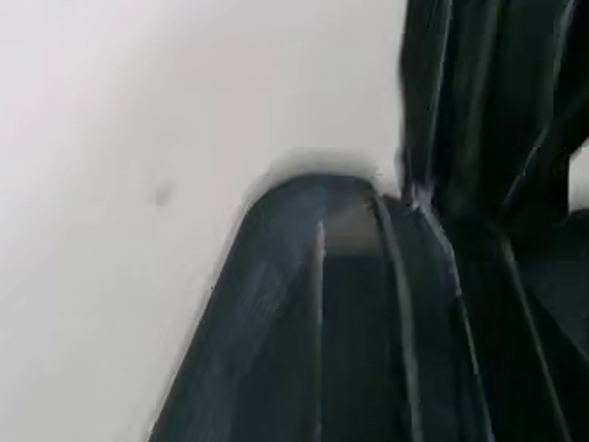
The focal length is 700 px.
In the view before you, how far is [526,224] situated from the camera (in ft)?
0.269

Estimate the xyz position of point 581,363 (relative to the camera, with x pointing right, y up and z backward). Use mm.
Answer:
(26, -13, -63)

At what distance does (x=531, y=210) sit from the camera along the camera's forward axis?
3.18 inches

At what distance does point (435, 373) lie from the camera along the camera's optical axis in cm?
5.8

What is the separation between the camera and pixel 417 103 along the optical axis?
0.262 ft

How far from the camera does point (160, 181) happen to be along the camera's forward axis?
0.671 ft

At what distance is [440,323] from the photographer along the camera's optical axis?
6.2 centimetres

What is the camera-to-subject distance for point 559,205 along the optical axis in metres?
0.083

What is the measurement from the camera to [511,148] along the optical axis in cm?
7.6

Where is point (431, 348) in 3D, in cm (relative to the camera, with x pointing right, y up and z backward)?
(1.2, -1.1, -5.9)

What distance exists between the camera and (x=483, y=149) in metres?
0.077
